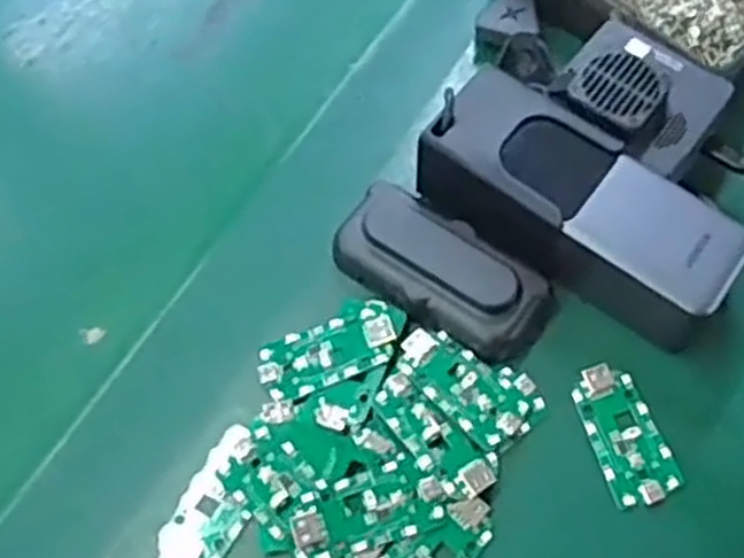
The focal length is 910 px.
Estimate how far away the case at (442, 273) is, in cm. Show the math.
Opposite edges: (350, 214), (538, 337)
True size ~ 10.8 cm
Size in pixels = sqrt((538 - 350)**2 + (337 - 214)**2) = 225 px
Depth = focal length * true size / size in pixels = 910 * 10.8 / 225 = 43.7 cm
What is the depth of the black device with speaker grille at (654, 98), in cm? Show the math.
Opposite edges: (575, 54), (708, 136)
True size ~ 7.9 cm
Size in pixels = sqrt((708 - 575)**2 + (136 - 54)**2) = 156 px
Depth = focal length * true size / size in pixels = 910 * 7.9 / 156 = 46.1 cm
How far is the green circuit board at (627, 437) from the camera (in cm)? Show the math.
Opposite edges: (593, 366), (655, 506)
True size ~ 6.9 cm
Size in pixels = sqrt((655 - 593)**2 + (506 - 366)**2) = 153 px
Depth = focal length * true size / size in pixels = 910 * 6.9 / 153 = 41.0 cm
